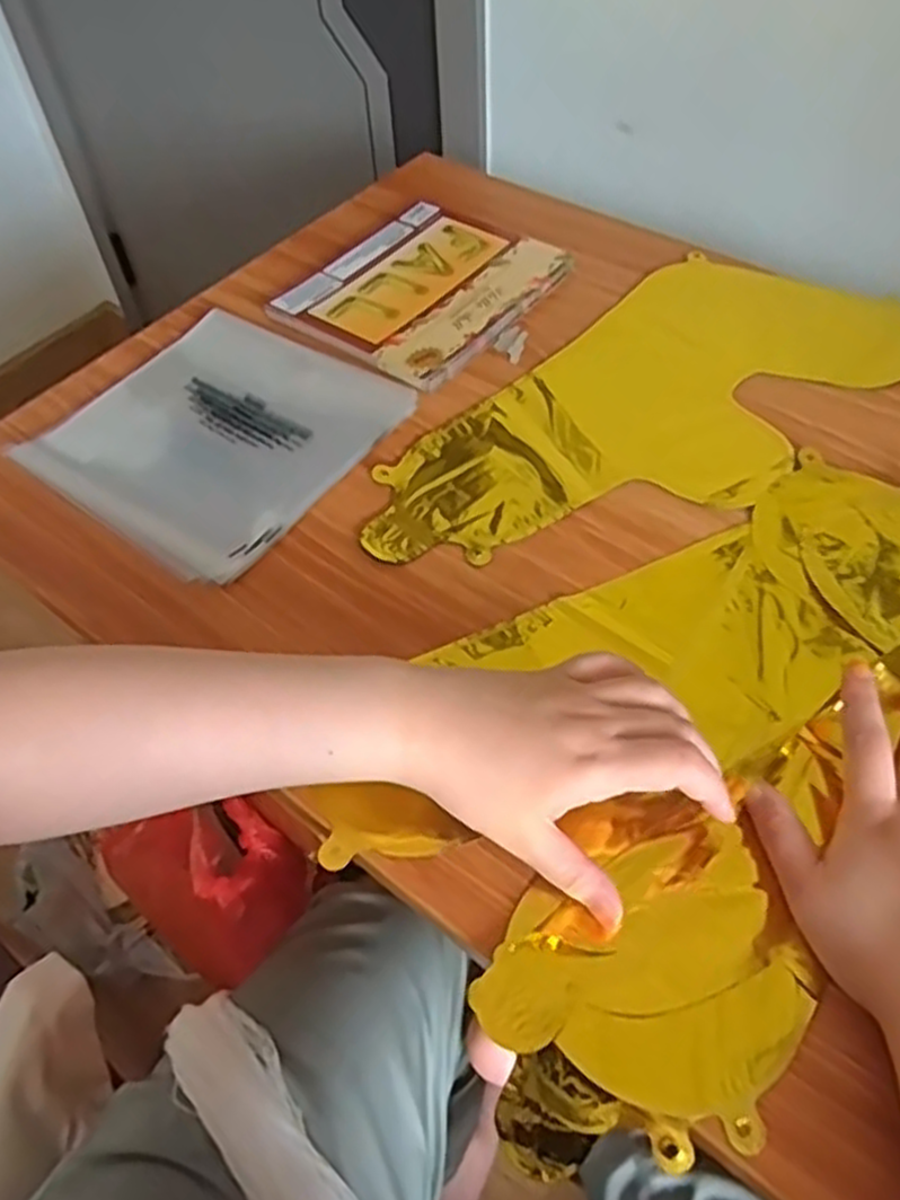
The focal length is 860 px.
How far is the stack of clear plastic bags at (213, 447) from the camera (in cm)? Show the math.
Edge pixels: (11, 457), (414, 394)
True span ≈ 28.3 cm
Apparent span = √((414 - 11)² + (457 - 394)²) = 408 px
Distance = focal length · true span / apparent span = 860 · 28.3 / 408 = 59.7 cm
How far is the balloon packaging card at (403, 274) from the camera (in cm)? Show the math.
Edge pixels: (268, 312), (568, 256)
True span ≈ 24.2 cm
Apparent span = √((568 - 268)² + (312 - 256)²) = 305 px
Distance = focal length · true span / apparent span = 860 · 24.2 / 305 = 68.2 cm
